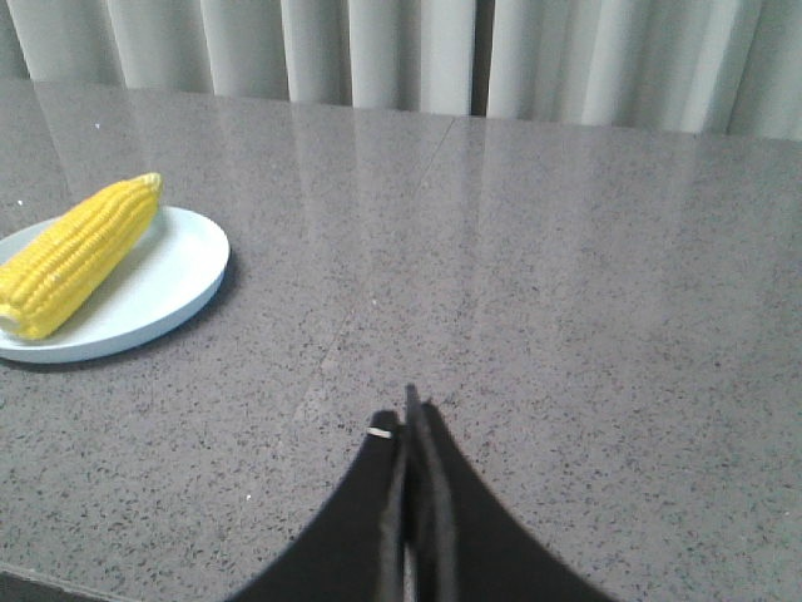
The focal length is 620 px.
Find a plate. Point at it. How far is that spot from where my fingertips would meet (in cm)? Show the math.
Where the fingertips would meet: at (413, 455), depth ≈ 11.7 cm
Plate: at (176, 282), depth ≈ 45.4 cm
Forward = object depth − fingertip depth = 45.4 − 11.7 = 33.7 cm
Right of the fingertips ≈ -16.5 cm
Down from the fingertips ≈ -3.5 cm
Distance = √(forward² + right² + down²) = √(33.7² + (-16.5)² + (-3.5)²) = 37.7 cm
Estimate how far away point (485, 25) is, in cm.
72.5
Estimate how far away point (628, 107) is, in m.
0.738
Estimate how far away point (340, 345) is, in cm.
39.7
